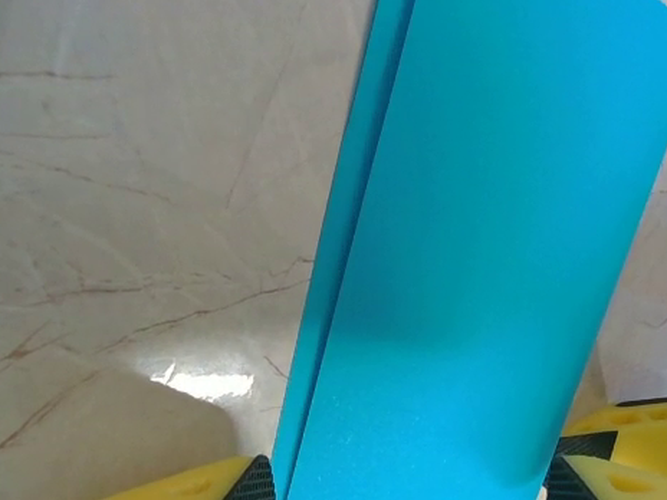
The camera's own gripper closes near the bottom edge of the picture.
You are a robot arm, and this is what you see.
Is the teal paper at column 545, row 75 less than 5 centimetres from where the fingers end? True or false?
False
